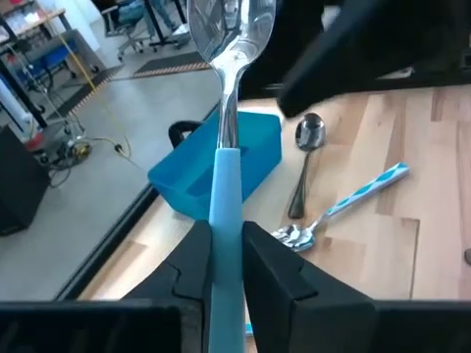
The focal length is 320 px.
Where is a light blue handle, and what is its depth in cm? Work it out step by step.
Position in the image: (395, 173)
Opposite edges: (327, 212), (407, 166)
Size in pixels = sqrt((407 - 327)^2 + (212 - 166)^2) = 92 px
Physical size: about 11.2 cm
Depth = focal length * physical size / size in pixels = 320 * 11.2 / 92 = 39.0 cm
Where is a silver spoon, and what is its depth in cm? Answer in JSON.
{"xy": [295, 235], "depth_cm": 35.6}
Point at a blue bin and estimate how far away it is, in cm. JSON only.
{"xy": [180, 176], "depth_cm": 50.4}
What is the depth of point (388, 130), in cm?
45.0
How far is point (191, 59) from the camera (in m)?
3.63
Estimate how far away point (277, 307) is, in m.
0.07
